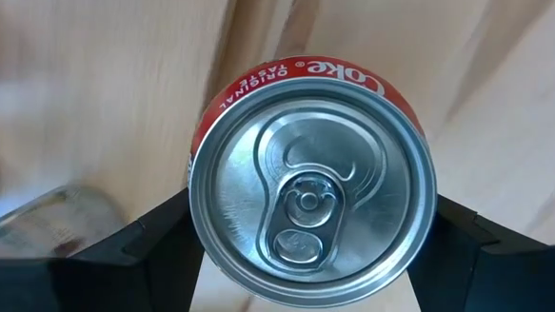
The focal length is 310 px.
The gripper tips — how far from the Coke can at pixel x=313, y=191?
3.7cm
